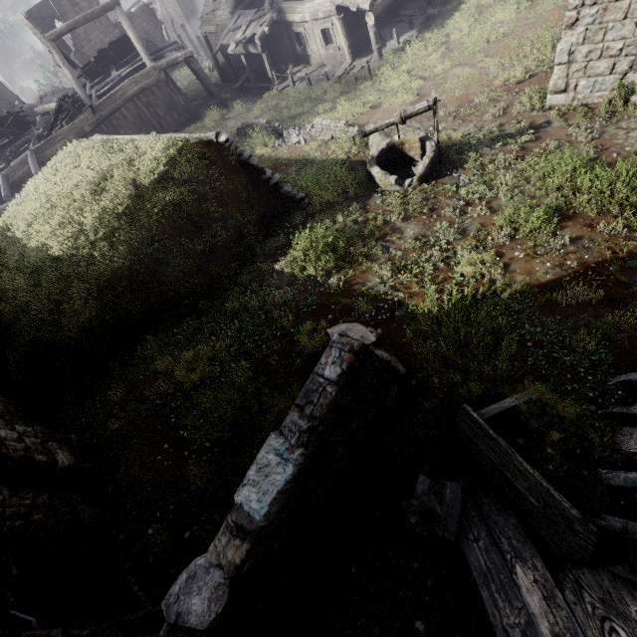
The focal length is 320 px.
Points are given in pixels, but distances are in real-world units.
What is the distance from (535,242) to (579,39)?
261 inches

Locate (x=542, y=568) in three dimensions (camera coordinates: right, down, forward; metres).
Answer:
(2.39, 2.67, 3.39)

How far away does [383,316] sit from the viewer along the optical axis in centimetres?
668

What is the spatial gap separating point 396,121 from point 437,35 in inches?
555

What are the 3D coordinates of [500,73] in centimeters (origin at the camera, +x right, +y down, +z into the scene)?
(688, -930, 1207)

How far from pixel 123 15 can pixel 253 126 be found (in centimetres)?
1368

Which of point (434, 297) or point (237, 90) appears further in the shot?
point (237, 90)

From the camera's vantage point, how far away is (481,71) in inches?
523

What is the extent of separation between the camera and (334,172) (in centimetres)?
1042

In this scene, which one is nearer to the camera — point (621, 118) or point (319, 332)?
point (319, 332)

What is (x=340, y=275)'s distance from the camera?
783 cm

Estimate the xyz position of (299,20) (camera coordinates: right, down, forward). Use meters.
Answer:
(-1.17, -18.00, 19.23)

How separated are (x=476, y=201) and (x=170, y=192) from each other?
25.6 feet

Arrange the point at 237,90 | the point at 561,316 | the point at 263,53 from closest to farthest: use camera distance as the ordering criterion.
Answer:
the point at 561,316 < the point at 263,53 < the point at 237,90

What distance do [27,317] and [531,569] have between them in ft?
34.3

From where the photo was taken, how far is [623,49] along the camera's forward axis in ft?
27.0

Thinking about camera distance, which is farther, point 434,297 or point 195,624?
point 434,297

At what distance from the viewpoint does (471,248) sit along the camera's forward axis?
7.28 m

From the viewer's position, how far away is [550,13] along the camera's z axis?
13.7 m

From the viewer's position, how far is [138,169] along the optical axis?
8109 mm

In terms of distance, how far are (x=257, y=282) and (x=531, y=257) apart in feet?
20.4

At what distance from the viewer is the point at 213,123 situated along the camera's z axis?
810 inches

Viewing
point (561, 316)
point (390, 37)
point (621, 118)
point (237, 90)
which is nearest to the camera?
point (561, 316)
